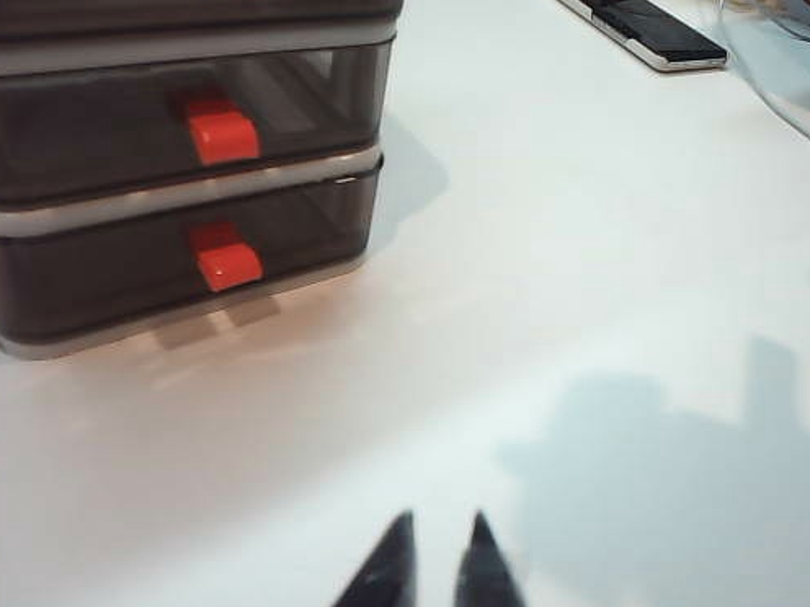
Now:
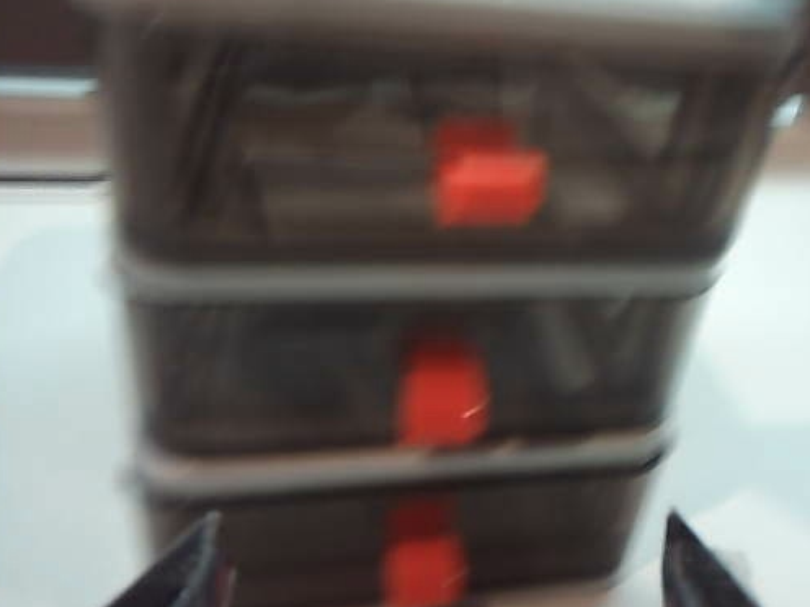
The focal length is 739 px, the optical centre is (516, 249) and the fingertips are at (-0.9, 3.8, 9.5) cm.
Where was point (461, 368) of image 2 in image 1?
[228, 110]
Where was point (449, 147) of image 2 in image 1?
out of view
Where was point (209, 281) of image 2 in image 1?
[22, 59]
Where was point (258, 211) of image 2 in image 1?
[49, 1]
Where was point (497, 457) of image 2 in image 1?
[269, 174]
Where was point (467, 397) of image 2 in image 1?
[239, 130]
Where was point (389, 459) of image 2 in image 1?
[188, 185]
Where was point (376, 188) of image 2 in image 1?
out of view
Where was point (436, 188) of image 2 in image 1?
out of view
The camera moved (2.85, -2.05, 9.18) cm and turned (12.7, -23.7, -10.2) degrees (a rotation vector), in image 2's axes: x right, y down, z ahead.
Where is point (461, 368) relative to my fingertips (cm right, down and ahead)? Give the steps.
Same point in image 1: (228, 110)
Lens distortion: small
Corrected for the turn = (228, 110) rotated by (-12.7, 23.7, 10.2) degrees = (561, 262)
Shift in y = 262 − 368 = -106 px
Pixels from centre = 262 − 249 = 13 px
Depth = (focal length × move down − pixels from centre × move ahead) ÷ shift = (739 × (-2.05) − 13 × 9.18) ÷ (-106) = (-1514.95 − 119.34) ÷ (-106) = -1634.29 ÷ (-106) = 15.4 cm
Right of the camera = (x − centre x) × depth ÷ focal length = (461 − 516) × 15.4 ÷ 739 = -1.1 cm
Down from the camera = (y − centre y) × depth ÷ focal length = (368 − 249) × 15.4 ÷ 739 = 2.5 cm
Offset = (right, down, depth) − fingertips = (-1.1, 2.5, 15.4) − (-0.9, 3.8, 9.5) = (-0.2, -1.3, 5.9) cm
If I closed now, would that point be between the fingertips? no
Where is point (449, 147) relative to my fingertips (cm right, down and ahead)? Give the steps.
Same point in image 1: out of view, so can't triangulate
Estimated depth ≈ 13.3 cm
Right of the camera = (x − centre x) × depth ÷ focal length = (449 − 516) × 13.3 ÷ 739 = -1.2 cm
Down from the camera = (y − centre y) × depth ÷ focal length = (147 − 249) × 13.3 ÷ 739 = -1.8 cm
Offset = (right, down, depth) − fingertips = (-1.2, -1.8, 13.3) − (-0.9, 3.8, 9.5) = (-0.3, -5.6, 3.8) cm
If I closed now, would that point be between the fingertips? no
